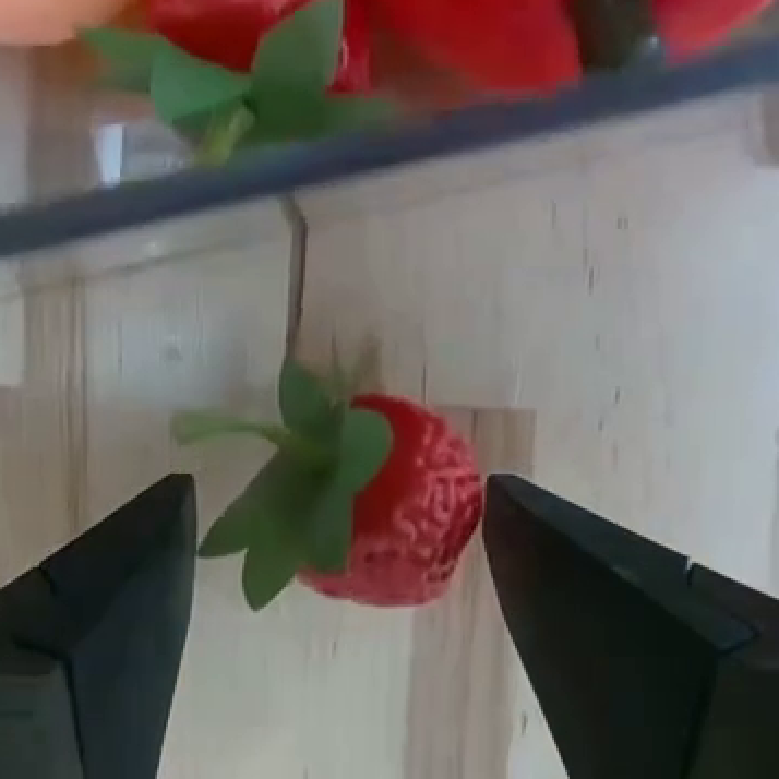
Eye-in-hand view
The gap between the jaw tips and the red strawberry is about 11 millimeters.
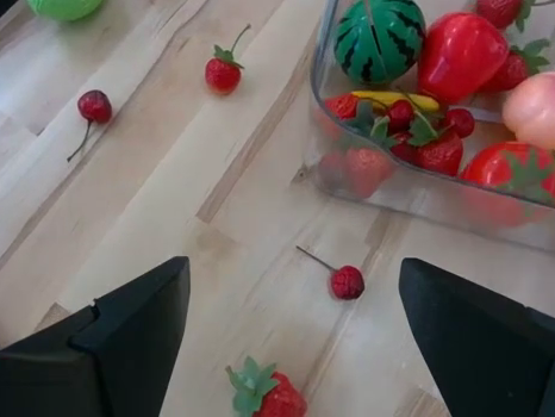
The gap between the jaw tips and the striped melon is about 206 millimeters.
